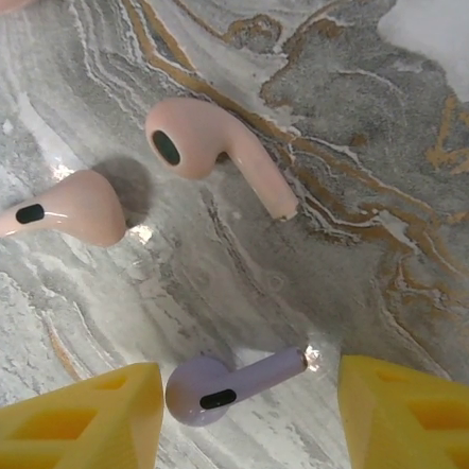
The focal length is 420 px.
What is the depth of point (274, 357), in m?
0.092
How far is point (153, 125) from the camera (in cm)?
6.9
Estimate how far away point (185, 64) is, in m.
0.080
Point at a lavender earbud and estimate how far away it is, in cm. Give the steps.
Position in the image: (228, 384)
Edges: (168, 407), (286, 348)
Apparent size = √((286 - 168)² + (407 - 348)²) = 132 px
Actual size ≈ 2.9 cm
Distance from the camera = focal length × actual size / apparent size = 420 × 2.9 / 132 = 9.2 cm
